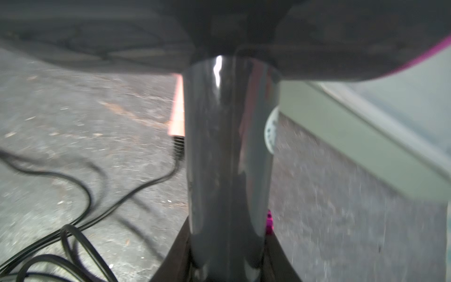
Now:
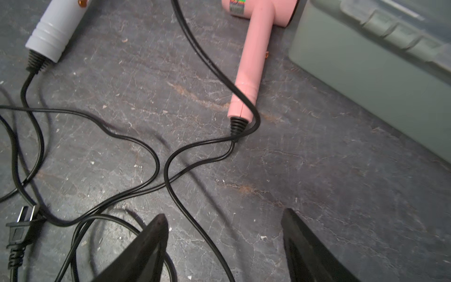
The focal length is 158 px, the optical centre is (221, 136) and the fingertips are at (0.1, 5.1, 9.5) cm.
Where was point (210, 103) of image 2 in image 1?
[151, 121]
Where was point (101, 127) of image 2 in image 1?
[6, 164]
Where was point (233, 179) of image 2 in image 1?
[180, 198]
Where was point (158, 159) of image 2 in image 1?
[91, 190]
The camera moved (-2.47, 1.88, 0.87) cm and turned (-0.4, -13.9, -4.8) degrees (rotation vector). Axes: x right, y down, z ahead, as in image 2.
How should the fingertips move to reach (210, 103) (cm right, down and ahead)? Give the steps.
In image 1: (151, 121)
Lens distortion: small
With the camera's turn undone = (151, 121) rotated by (0.4, 13.9, 4.8) degrees = (194, 117)
Parallax in x = 194 − 210 = -16 px
Pixels from centre = 194 − 221 = -27 px
Depth = (focal length × move right − pixels from centre × move ahead) ÷ parallax = (158 × (-2.47) − (-27) × 0.87) ÷ (-16) = (-390.26 − (-23.49)) ÷ (-16) = -366.77 ÷ (-16) = 22.9 cm
Right of the camera ≈ -1.7 cm
Down from the camera ≈ -4.5 cm
Offset = (right, down, depth) − fingertips = (-1.7, -4.5, 22.9) − (0.1, 5.1, 9.5) = (-1.8, -9.6, 13.4) cm
Is that point where the fingertips would close? no
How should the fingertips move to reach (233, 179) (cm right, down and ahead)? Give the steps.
In image 1: (180, 198)
Lens distortion: small
With the camera's turn undone = (180, 198) rotated by (0.4, 13.9, 4.8) degrees = (214, 193)
Parallax in x = 214 − 233 = -19 px
Pixels from centre = 214 − 221 = -7 px
Depth = (focal length × move right − pixels from centre × move ahead) ÷ parallax = (158 × (-2.47) − (-7) × 0.87) ÷ (-19) = (-390.26 − (-6.09)) ÷ (-19) = -384.17 ÷ (-19) = 20.2 cm
Right of the camera ≈ 1.5 cm
Down from the camera ≈ 5.1 cm
Offset = (right, down, depth) − fingertips = (1.5, 5.1, 20.2) − (0.1, 5.1, 9.5) = (1.4, 0.0, 10.7) cm
Is that point where the fingertips would close? no
